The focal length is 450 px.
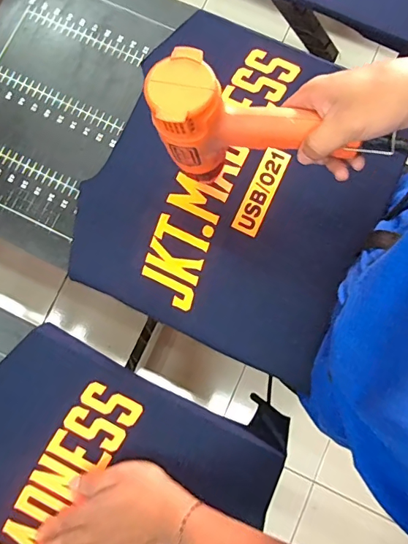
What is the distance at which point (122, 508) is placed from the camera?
54.6 centimetres

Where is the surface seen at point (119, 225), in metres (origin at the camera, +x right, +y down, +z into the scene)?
(-0.110, -0.067, 0.577)

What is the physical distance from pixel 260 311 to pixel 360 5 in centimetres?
44.6

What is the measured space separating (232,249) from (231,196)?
68mm

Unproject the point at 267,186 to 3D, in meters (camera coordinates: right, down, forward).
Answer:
(0.083, -0.118, 0.572)

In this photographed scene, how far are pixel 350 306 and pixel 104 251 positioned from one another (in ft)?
0.999

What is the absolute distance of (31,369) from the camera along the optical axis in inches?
22.58

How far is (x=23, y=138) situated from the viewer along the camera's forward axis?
0.576m

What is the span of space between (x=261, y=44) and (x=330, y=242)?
0.288 metres

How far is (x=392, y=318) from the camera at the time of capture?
1.279ft

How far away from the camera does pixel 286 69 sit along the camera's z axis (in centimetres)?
56.9

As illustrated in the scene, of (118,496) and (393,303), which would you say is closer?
(393,303)

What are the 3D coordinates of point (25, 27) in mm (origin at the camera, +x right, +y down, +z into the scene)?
(-253, -348, 572)

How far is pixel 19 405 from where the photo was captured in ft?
1.898

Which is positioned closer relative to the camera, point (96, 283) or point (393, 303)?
point (393, 303)

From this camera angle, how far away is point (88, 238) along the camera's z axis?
57.5 centimetres

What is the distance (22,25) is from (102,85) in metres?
0.150

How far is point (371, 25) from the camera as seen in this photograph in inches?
22.44

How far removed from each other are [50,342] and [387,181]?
0.461 metres

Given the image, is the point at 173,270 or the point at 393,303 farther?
the point at 173,270

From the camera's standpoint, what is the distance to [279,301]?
1.888 feet
